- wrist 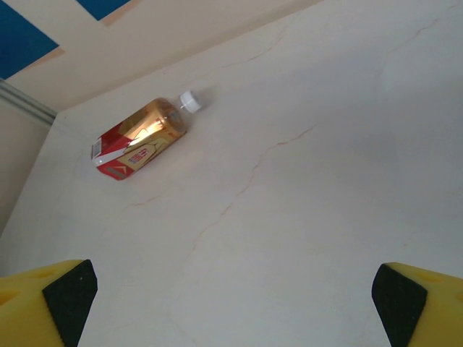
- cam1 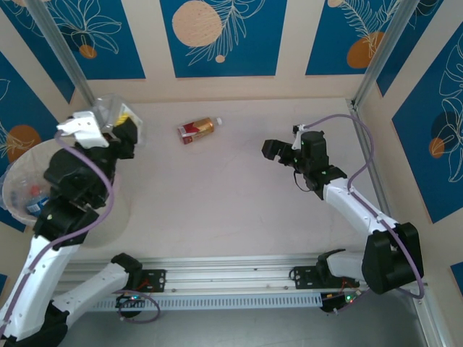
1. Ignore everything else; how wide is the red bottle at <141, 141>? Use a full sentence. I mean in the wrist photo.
A gripper closing on the red bottle at <141, 141> needs an opening of about 6.7 centimeters.
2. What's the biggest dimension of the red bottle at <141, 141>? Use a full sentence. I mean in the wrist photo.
The overall length of the red bottle at <141, 141> works out to 18.0 centimeters.
